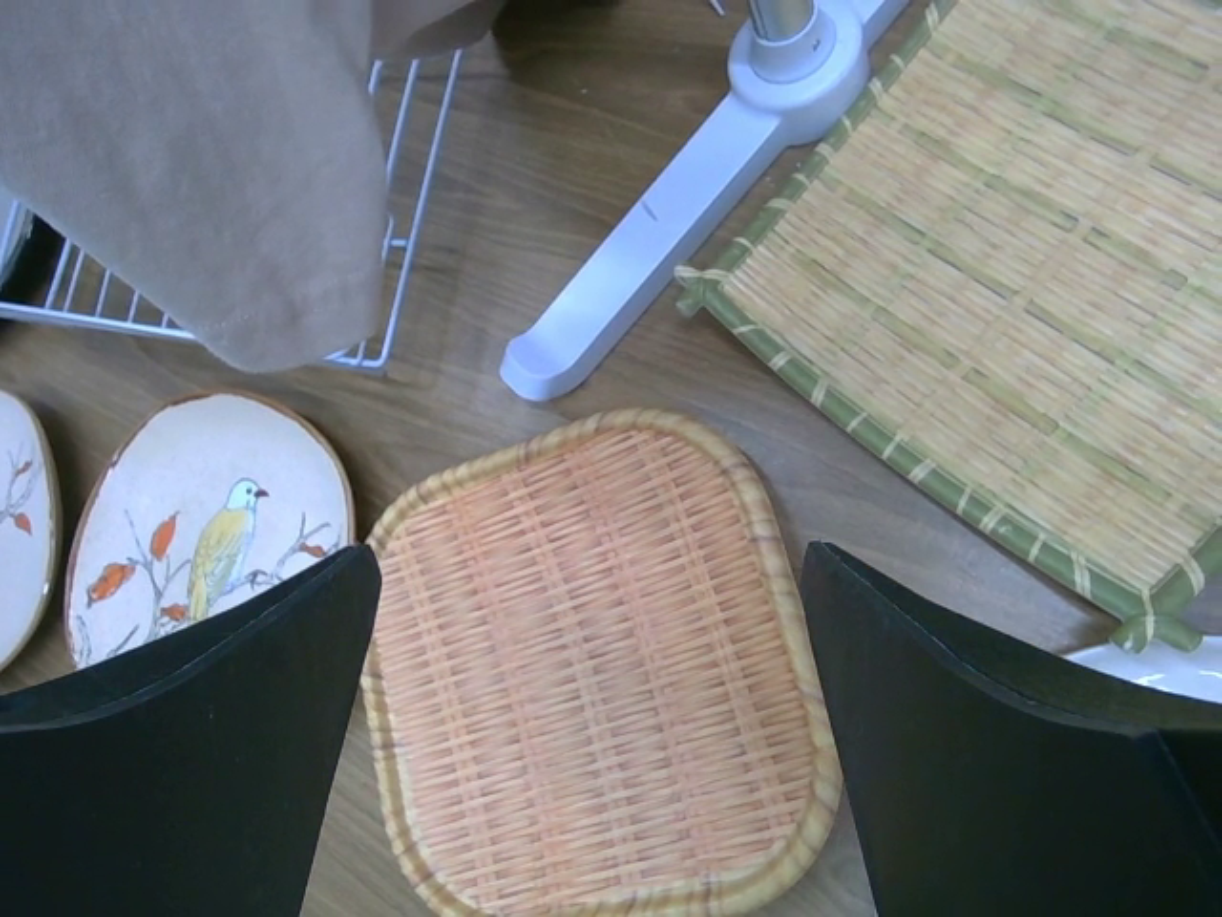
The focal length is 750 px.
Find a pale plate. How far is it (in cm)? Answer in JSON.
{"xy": [27, 469], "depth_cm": 46.6}
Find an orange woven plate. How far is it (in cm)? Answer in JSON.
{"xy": [600, 730], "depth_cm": 31.3}
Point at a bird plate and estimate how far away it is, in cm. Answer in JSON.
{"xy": [226, 495], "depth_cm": 40.6}
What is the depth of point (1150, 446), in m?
0.260
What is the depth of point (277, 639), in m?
0.106
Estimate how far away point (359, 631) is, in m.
0.139
